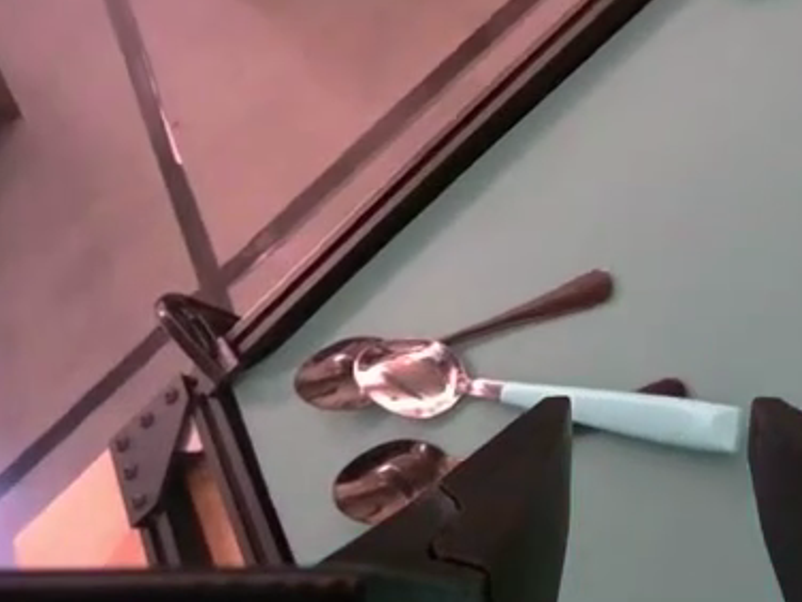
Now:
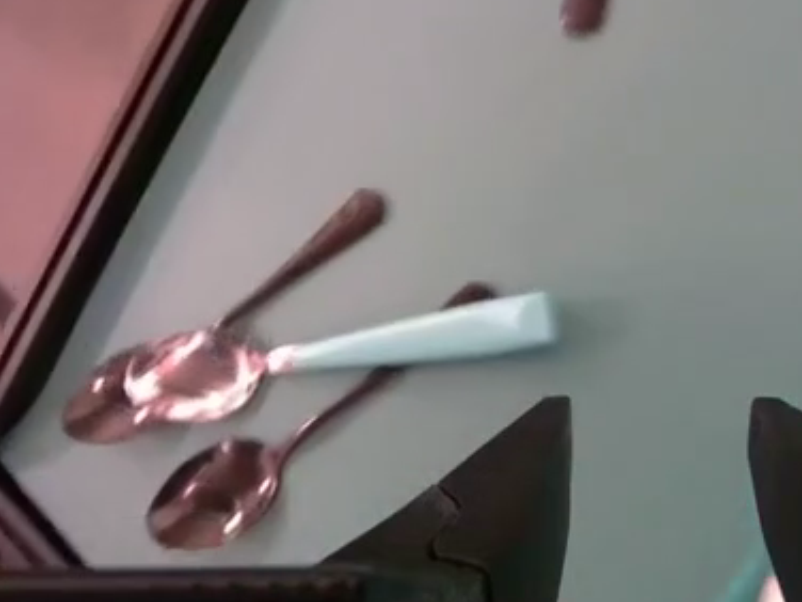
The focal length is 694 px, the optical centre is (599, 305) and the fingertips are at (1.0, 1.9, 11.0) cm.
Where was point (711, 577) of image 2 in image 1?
out of view
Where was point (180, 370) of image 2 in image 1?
[407, 370]
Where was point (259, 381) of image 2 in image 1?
[459, 399]
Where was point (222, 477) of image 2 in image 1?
[411, 468]
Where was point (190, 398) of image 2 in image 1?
[410, 395]
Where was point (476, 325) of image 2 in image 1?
[669, 416]
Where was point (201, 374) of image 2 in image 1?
[423, 379]
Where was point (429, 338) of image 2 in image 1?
[621, 412]
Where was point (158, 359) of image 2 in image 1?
[393, 356]
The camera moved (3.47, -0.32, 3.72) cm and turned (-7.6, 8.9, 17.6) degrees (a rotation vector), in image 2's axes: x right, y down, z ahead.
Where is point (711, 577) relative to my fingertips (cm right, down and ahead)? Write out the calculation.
Same point in image 1: out of view, so can't triangulate
Estimated depth ≈ 23.0 cm
Right of the camera = (x − centre x) × depth / focal length = (711 − 599) × 23.0 / 694 = 3.7 cm
Down from the camera = (y − centre y) × depth / focal length = (577 − 305) × 23.0 / 694 = 9.0 cm
From the fingertips = (right, down, depth) − fingertips = (3.7, 9.0, 23.0) − (1.0, 1.9, 11.0) = (2.7, 7.1, 12.0) cm
Between the fingers? no
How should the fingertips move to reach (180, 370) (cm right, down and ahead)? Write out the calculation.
Same point in image 1: (407, 370)
Lens distortion: small
With the camera's turn undone = (407, 370) rotated by (7.6, -8.9, -17.6) degrees = (305, 355)
Shift in x = 305 − 180 = 125 px
Pixels from centre = 305 − 599 = -294 px
Depth = (focal length × move right − pixels from centre × move ahead) / shift = (694 × 3.47 − (-294) × 3.72) / 125 = (2408.18 − (-1093.68)) / 125 = 3501.86 / 125 = 28.0 cm
Right of the camera ≈ -17.1 cm
Down from the camera ≈ 2.6 cm
From the fingertips = (right, down, depth) − fingertips = (-17.1, 2.6, 28.0) − (1.0, 1.9, 11.0) = (-18.1, 0.7, 17.0) cm
Between the fingers? no
